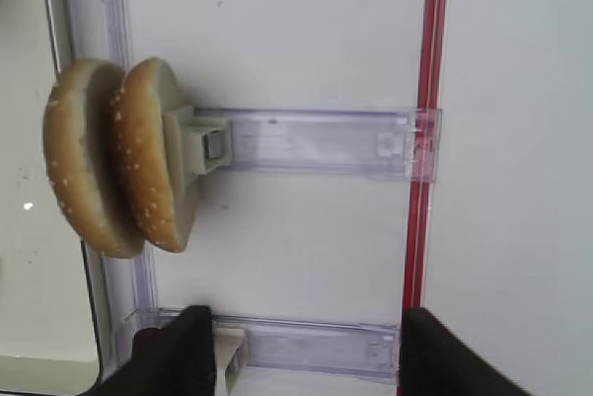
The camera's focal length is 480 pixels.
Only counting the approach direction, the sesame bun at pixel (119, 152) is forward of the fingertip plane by 9.3 centimeters.
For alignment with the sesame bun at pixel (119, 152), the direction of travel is left.
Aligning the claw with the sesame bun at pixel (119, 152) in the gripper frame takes 7.6 centimeters left and 2.4 centimeters up.
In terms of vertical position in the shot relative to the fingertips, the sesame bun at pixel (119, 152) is further up.
